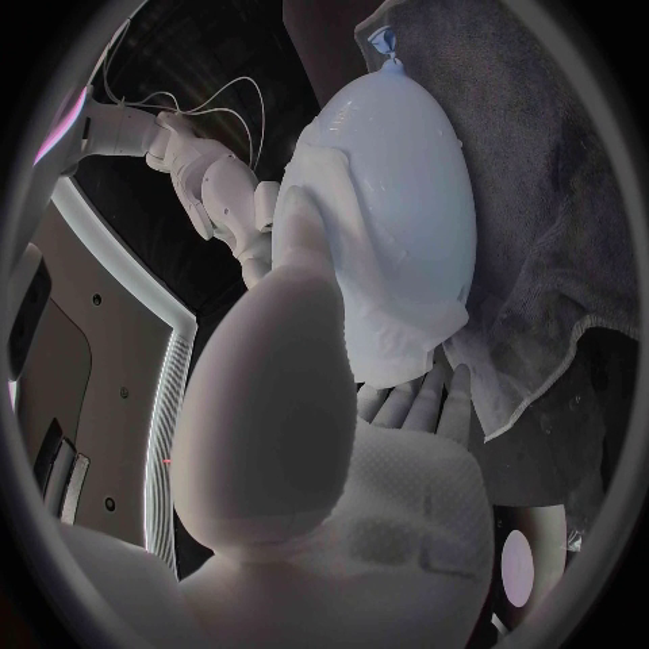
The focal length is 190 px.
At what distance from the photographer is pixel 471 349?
16.9 cm

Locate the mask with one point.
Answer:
(373,284)

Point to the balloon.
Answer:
(406, 176)
